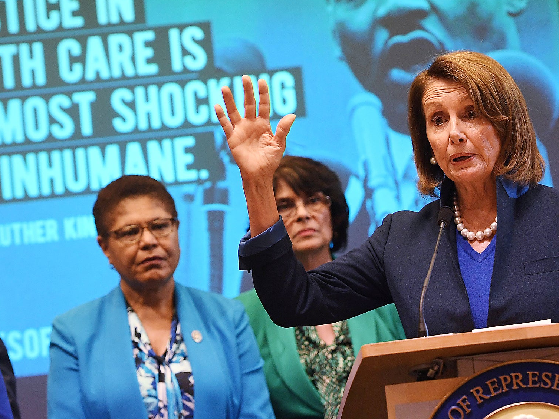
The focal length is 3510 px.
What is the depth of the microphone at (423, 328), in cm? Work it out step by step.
Edge pixels: (447, 206), (419, 336)
Real span across the view ≈ 22.3 cm
Span in the image = √((447 - 419)² + (336 - 206)²) = 133 px
Distance from the camera = focal length · real span / span in the image = 3510 · 22.3 / 133 = 588.5 cm
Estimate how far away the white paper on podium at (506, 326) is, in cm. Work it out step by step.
Edge pixels: (471, 331), (551, 321)
Real span across the view ≈ 12.9 cm
Span in the image = √((551 - 471)² + (331 - 321)²) = 81 px
Distance from the camera = focal length · real span / span in the image = 3510 · 12.9 / 81 = 559.0 cm
